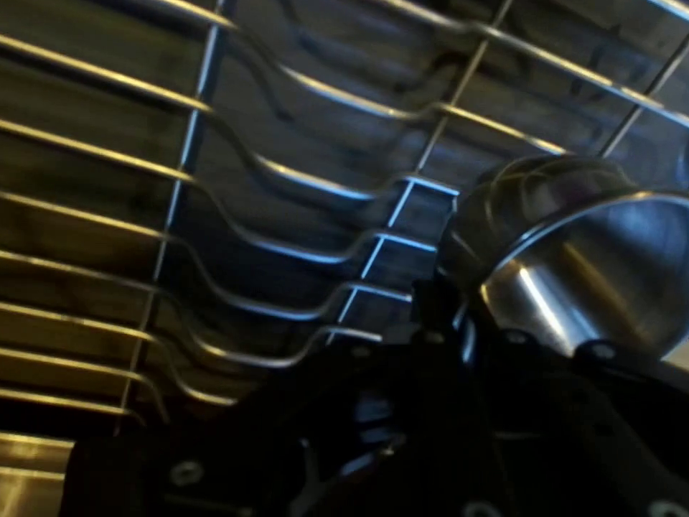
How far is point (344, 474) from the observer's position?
0.116 meters

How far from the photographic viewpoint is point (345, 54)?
0.670 ft

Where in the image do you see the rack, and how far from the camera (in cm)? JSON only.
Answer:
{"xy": [38, 132], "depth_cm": 20.1}

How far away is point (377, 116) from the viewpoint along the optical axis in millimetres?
220

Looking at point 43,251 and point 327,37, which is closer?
point 327,37

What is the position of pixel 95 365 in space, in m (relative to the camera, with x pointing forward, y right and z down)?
(0.272, -0.128, 0.055)

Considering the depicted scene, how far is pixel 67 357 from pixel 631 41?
30.0 centimetres

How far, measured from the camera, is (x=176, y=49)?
193 mm

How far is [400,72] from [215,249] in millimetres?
114

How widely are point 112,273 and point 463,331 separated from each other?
0.567ft

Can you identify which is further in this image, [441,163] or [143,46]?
[441,163]

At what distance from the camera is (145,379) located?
0.273 metres

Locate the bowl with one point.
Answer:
(608, 280)

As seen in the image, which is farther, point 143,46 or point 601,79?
point 601,79

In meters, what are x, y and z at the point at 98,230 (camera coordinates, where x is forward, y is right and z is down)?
(0.230, -0.107, -0.012)

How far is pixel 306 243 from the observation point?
0.252 m

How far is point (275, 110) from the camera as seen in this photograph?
0.214 meters

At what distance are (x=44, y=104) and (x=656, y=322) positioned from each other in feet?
0.758

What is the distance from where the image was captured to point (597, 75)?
22.1cm
